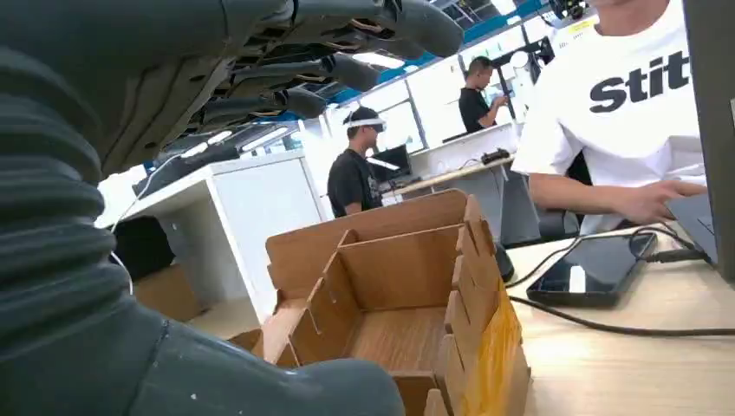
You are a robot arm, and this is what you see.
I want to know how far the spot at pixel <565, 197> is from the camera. Approximately 0.692 metres.
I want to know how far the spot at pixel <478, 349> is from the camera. Approximately 0.166 metres.
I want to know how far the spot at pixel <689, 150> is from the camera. Approximately 0.626 metres.
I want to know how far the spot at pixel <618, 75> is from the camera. Approximately 0.652 metres.
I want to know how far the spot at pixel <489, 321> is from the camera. Approximately 0.187 metres.
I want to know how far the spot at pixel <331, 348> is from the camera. Approximately 0.218 metres.
